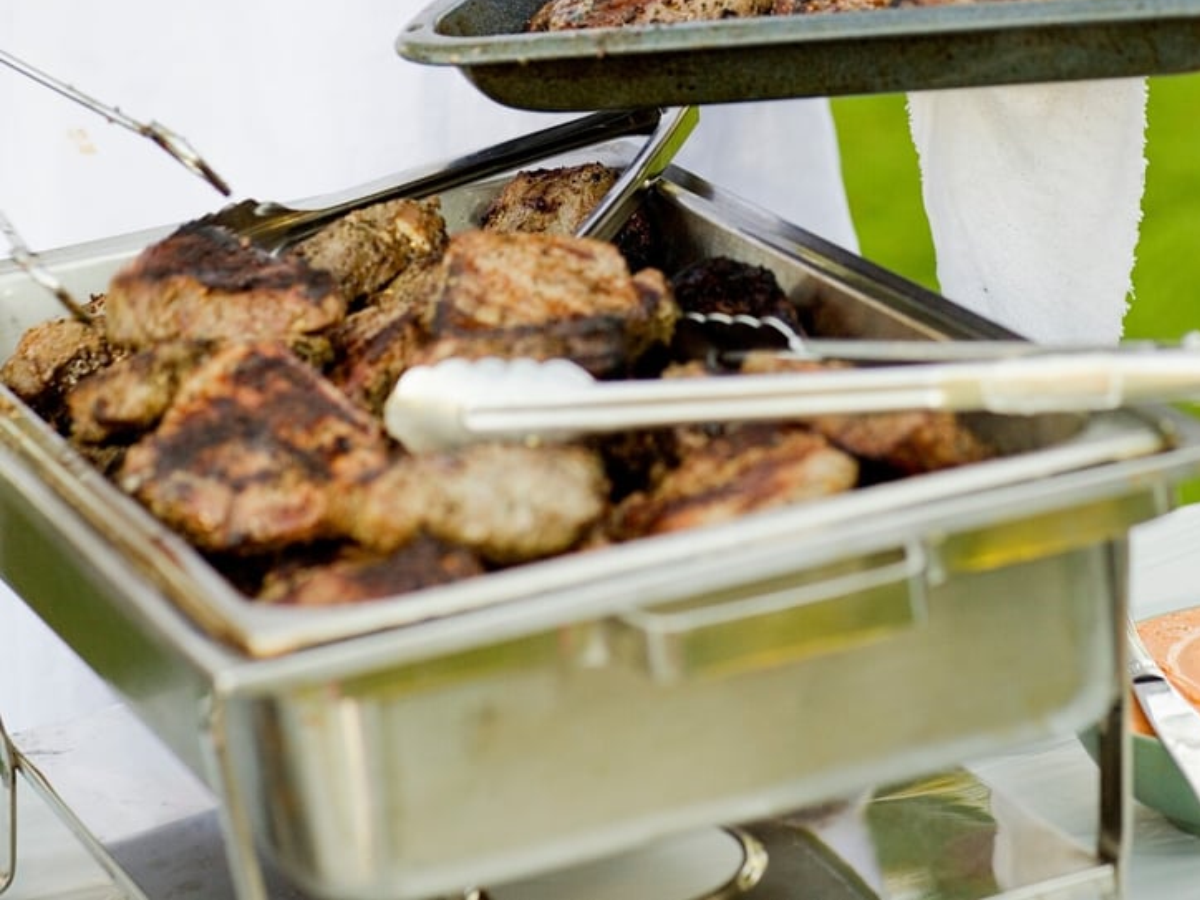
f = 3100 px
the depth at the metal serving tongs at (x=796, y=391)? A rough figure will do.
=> The depth of the metal serving tongs at (x=796, y=391) is 105 centimeters.
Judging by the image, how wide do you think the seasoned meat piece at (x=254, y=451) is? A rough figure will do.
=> The seasoned meat piece at (x=254, y=451) measures 7 centimeters across.
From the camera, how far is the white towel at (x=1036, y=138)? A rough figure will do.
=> Relative to the camera, the white towel at (x=1036, y=138) sits at a depth of 138 centimeters.
